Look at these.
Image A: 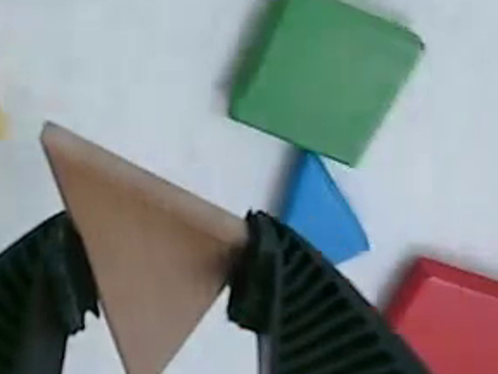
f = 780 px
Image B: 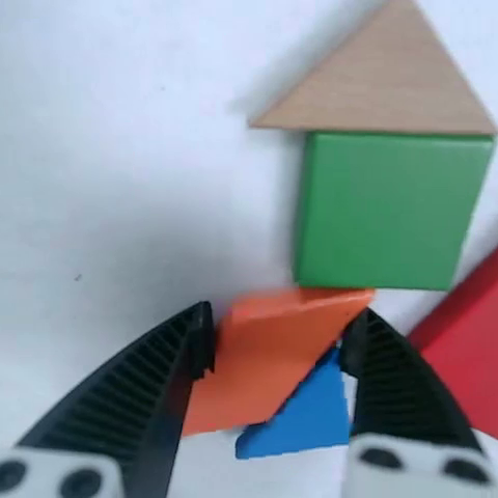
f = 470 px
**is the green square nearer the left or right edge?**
right

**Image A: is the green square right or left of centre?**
right

